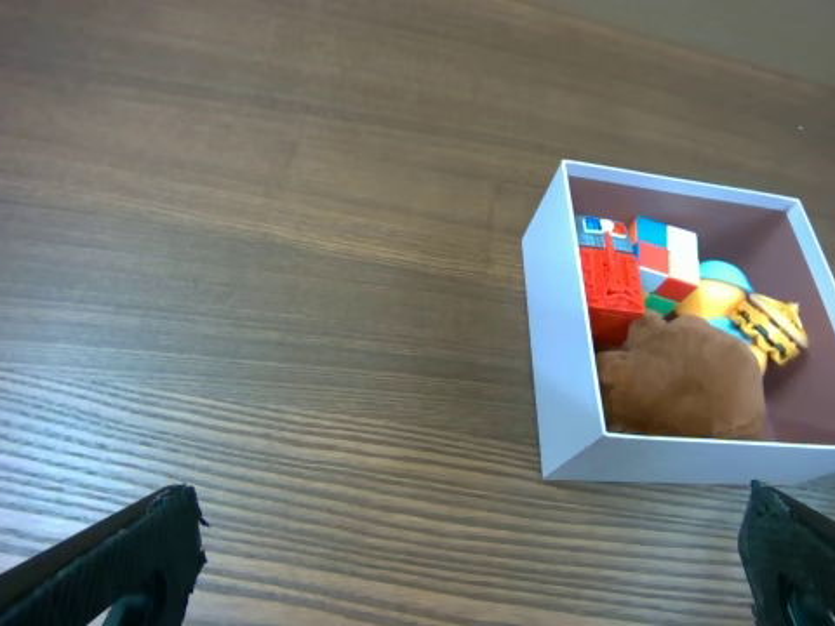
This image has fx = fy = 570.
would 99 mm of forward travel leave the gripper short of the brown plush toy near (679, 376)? yes
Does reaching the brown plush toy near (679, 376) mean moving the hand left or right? right
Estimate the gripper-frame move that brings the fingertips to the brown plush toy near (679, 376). 124 mm right, 111 mm down, 218 mm forward
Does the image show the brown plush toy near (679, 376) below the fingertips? no
